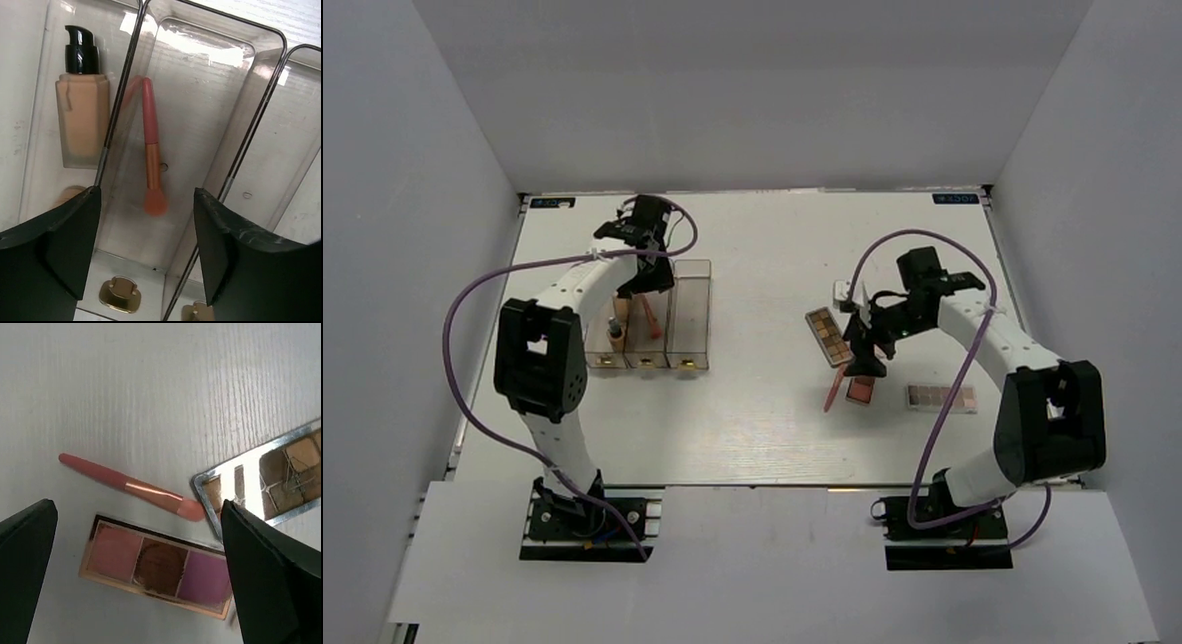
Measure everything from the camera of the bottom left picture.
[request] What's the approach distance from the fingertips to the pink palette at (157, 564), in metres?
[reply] ~0.020 metres.
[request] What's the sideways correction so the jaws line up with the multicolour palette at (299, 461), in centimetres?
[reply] Right 10.4 centimetres.
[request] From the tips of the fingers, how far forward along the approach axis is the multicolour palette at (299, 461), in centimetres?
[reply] ~7.0 centimetres.
